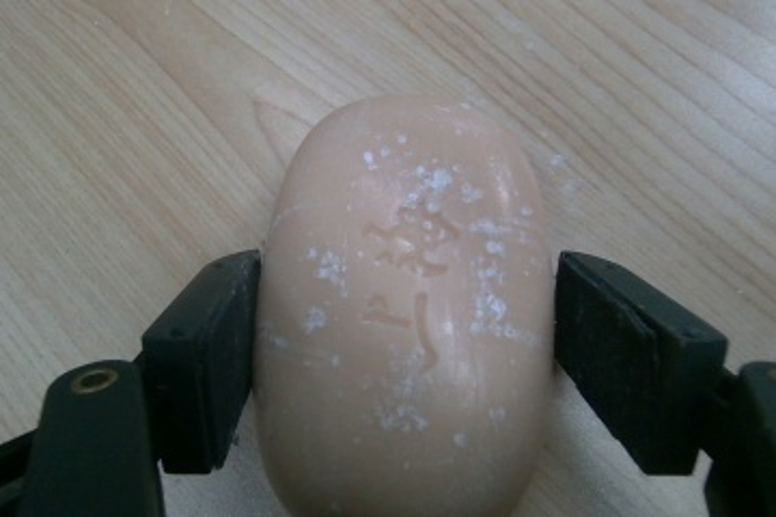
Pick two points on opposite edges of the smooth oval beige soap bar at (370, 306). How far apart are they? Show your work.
True size ≈ 4.8 cm
Endpoints: (259, 306), (550, 306)
Apparent size = 550 - 259 = 291 px
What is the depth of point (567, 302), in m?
0.085
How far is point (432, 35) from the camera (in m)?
0.130
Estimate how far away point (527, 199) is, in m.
0.080
